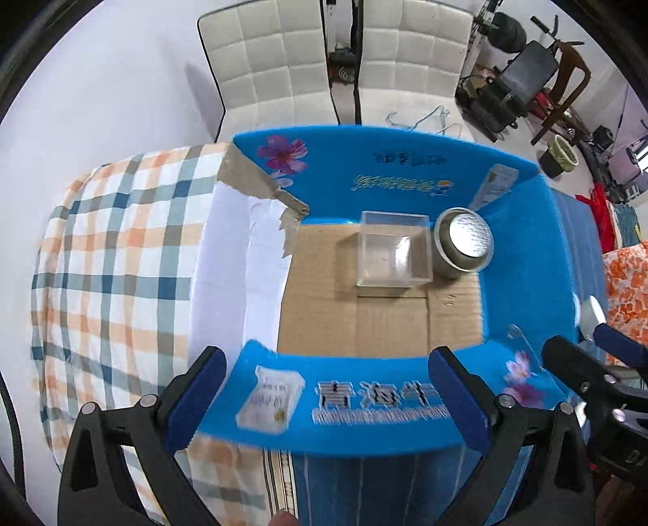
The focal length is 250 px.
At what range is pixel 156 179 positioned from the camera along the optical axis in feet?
1.045

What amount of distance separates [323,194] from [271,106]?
0.782 m

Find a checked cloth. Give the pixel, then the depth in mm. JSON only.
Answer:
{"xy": [118, 251], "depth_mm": 293}

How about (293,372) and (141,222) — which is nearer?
(293,372)

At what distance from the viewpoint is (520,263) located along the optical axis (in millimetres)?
218

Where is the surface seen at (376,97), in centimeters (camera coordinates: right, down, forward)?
(18.9, -65.9, 73.7)

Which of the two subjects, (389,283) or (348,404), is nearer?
(348,404)

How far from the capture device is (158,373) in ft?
0.843

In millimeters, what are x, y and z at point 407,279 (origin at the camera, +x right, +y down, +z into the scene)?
(94, 7, 273)

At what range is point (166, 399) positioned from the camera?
0.064 meters

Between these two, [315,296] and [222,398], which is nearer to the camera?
[222,398]

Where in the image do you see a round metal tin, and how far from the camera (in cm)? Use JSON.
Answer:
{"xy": [464, 243], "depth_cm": 22.1}

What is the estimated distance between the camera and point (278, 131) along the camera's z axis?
19.1 centimetres

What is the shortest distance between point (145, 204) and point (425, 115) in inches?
35.37

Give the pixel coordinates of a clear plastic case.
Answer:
(393,253)

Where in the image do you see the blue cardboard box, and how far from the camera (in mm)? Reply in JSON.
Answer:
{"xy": [523, 251], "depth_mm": 214}

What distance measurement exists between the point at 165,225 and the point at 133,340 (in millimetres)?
175

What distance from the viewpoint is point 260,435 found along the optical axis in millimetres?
148

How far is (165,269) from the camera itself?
28.6 cm

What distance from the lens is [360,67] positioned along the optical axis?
66.5 cm

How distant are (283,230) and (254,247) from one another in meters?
0.041
